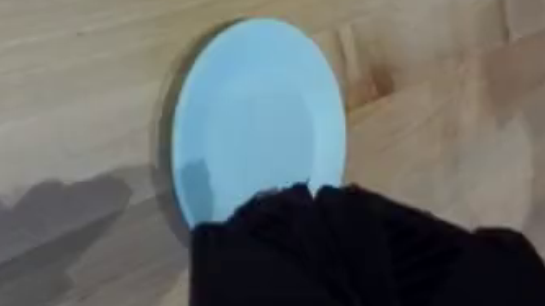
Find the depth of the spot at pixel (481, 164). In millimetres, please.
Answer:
463
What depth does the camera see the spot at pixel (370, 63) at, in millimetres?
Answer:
352
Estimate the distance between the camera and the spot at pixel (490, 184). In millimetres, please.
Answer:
476
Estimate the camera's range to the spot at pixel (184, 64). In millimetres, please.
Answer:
250
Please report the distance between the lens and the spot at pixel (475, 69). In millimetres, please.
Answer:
448
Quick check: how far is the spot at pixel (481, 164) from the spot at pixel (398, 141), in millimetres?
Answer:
114
